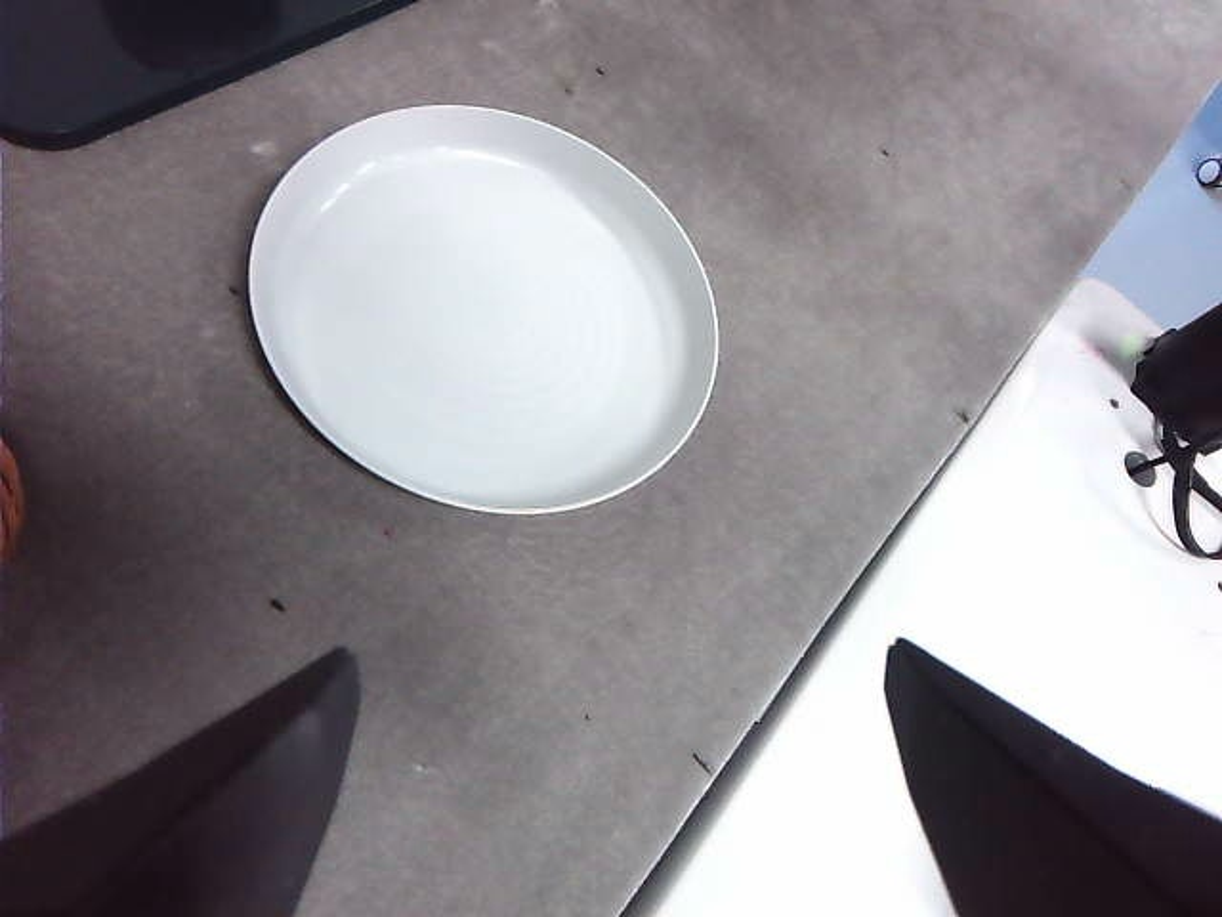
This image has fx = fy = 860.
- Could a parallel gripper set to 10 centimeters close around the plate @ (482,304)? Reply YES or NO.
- NO.
